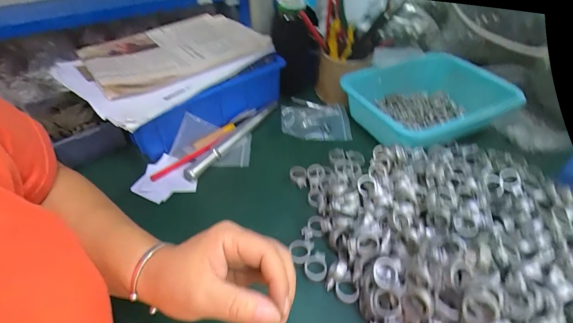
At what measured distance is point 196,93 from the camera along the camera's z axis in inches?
19.18

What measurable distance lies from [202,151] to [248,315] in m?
0.332

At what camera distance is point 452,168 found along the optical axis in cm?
42.4

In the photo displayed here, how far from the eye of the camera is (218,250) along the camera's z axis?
21.9 cm

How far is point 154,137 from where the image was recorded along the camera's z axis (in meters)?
0.475

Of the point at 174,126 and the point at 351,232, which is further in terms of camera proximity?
the point at 174,126

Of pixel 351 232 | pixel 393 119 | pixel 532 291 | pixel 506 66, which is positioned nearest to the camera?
pixel 532 291

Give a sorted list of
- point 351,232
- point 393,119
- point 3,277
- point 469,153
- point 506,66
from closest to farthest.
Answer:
point 3,277
point 351,232
point 469,153
point 393,119
point 506,66

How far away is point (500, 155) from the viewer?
1.554 feet

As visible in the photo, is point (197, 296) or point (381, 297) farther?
point (381, 297)

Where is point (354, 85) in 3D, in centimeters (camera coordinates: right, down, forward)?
(12.6, -14.0, 56.1)

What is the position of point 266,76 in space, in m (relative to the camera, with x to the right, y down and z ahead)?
(-0.037, -0.156, 0.557)

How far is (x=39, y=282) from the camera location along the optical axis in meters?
0.184

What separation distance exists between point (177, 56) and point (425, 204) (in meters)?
0.533

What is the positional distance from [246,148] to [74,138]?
25.7 centimetres

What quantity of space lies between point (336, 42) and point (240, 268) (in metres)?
0.416

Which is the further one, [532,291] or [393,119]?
[393,119]

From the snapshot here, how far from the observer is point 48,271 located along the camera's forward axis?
19.2 centimetres

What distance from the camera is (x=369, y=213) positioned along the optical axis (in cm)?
36.4

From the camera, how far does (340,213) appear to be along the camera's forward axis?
37.3cm

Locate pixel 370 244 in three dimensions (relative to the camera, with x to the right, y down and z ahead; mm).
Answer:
(94, 92, 337)

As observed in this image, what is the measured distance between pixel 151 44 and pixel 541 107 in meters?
0.787

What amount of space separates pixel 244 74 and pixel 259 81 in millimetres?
36
